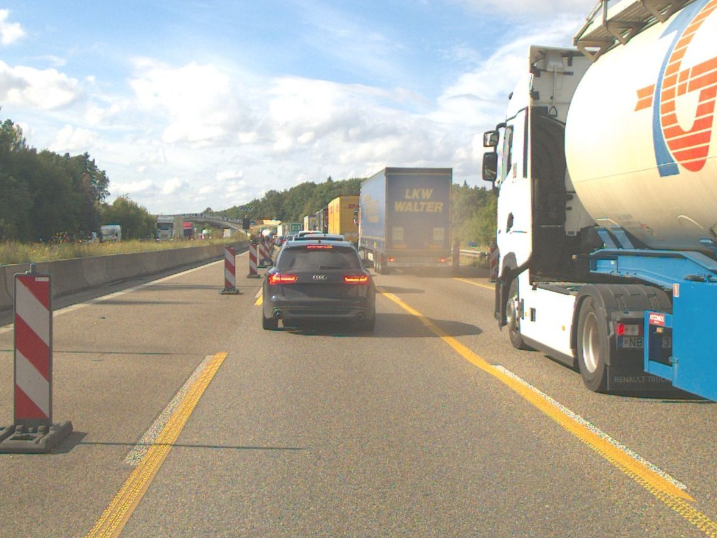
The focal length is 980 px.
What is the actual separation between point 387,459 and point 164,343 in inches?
295

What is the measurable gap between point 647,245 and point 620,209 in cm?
46

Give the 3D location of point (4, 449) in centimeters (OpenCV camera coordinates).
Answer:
(-254, 123, 699)

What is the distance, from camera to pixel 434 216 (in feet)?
124

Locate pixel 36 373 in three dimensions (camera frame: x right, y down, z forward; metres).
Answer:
(-2.37, 0.73, 7.18)

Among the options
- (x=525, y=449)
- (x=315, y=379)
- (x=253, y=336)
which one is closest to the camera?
(x=525, y=449)

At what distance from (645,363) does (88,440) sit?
17.1ft

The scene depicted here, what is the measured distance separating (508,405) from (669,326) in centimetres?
163

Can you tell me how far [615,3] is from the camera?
32.2 feet

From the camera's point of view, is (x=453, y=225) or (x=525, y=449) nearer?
(x=525, y=449)

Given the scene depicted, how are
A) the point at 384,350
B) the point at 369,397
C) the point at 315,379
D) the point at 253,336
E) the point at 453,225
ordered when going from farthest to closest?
1. the point at 453,225
2. the point at 253,336
3. the point at 384,350
4. the point at 315,379
5. the point at 369,397

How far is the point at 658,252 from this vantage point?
32.7ft

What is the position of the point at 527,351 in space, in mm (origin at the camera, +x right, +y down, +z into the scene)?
(2295, 1064, 13612)

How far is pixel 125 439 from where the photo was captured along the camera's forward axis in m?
7.28

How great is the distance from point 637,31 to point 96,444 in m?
6.44

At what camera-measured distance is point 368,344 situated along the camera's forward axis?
14110 millimetres

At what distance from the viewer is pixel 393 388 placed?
1016cm

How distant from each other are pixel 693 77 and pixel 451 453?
333 cm

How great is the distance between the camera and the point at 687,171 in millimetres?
8079

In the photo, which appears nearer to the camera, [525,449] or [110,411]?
[525,449]

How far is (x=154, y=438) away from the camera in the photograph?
745 cm

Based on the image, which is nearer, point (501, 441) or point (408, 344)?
point (501, 441)

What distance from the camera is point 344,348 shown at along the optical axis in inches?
533
